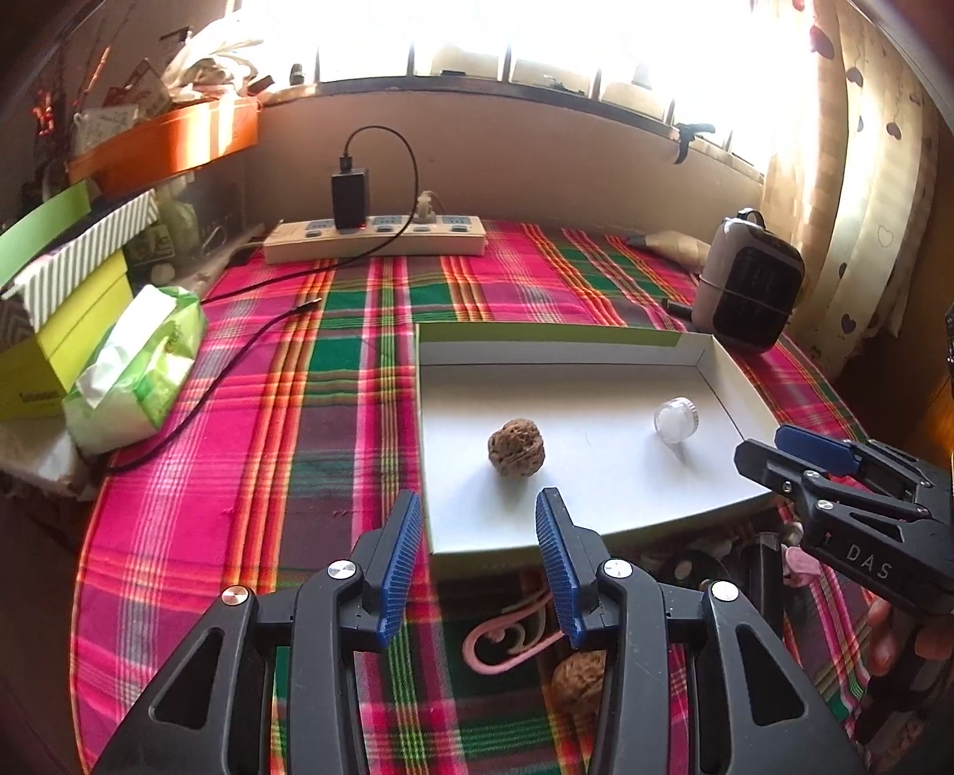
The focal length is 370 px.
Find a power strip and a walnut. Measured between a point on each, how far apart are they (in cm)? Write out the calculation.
Power strip: pixel (455, 235), depth ≈ 36.9 cm
Walnut: pixel (514, 450), depth ≈ 17.8 cm
Difference across the image ≈ 21.2 cm
Depth difference = 36.9 − 17.8 = 19.1 cm
Straight-line distance = √(difference across the image² + depth difference²) = √(21.2² + 19.1²) = 28.5 cm
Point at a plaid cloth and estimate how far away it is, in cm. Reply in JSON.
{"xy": [299, 456], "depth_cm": 18.7}
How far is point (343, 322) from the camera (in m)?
0.276
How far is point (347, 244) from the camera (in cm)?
35.3
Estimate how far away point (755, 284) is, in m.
0.266
